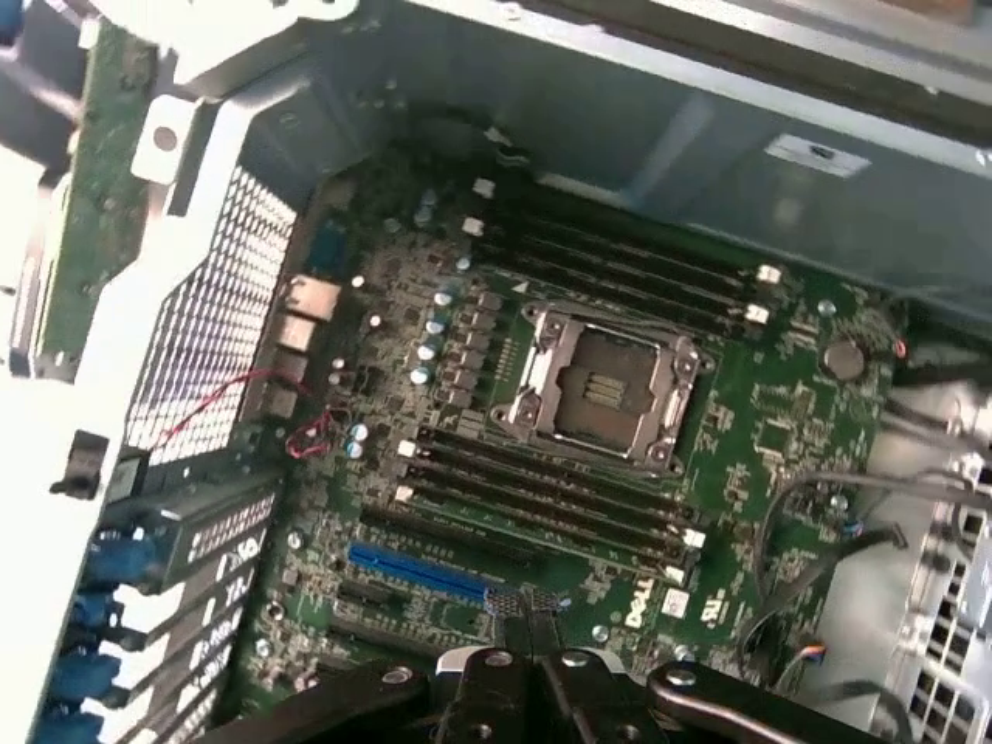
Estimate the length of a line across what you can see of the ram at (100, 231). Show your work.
Physical size ≈ 14.9 cm
Edges: (80, 356), (133, 37)
Size in the image = √((133 - 80)² + (356 - 37)²) = 323 px
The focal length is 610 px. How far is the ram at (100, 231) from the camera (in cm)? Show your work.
Depth = focal length × physical size / size in the image = 610 × 14.9 / 323 = 28.1 cm
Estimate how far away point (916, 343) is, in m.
0.33
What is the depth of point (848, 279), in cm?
31.7
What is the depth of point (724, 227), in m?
0.30
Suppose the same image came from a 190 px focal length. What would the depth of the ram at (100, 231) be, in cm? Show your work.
Depth = focal length × physical size / size in the image = 190 × 14.9 / 323 = 8.8 cm
